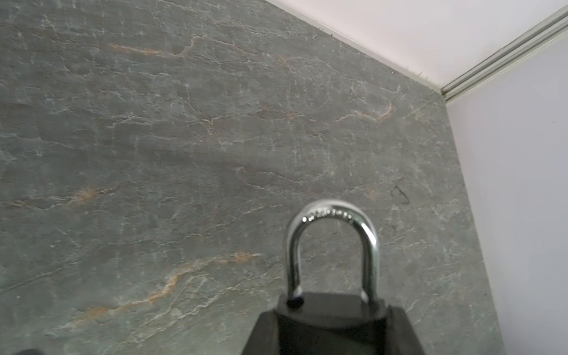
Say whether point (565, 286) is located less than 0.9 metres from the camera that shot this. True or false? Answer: true
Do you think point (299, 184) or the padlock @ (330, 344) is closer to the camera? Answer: padlock @ (330, 344)
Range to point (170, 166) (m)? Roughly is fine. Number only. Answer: 0.38
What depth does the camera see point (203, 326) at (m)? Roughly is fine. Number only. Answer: 0.34
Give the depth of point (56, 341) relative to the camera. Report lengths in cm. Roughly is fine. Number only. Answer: 29
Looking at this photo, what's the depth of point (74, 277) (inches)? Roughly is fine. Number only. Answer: 12
